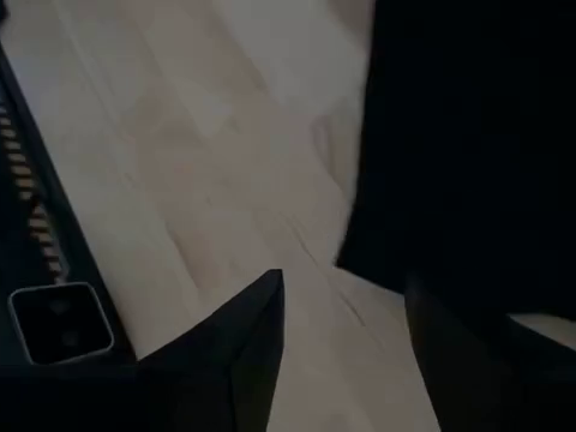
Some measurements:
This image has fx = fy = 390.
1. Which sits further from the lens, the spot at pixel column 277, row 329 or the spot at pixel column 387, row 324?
Farther: the spot at pixel column 387, row 324
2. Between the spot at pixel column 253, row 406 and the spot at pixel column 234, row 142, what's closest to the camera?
The spot at pixel column 253, row 406.
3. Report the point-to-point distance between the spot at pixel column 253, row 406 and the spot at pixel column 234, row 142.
That's roughly 0.157 m.
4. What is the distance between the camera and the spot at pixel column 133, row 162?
About 0.239 m.
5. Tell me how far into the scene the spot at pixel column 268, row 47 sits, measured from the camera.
0.205 m, roughly.
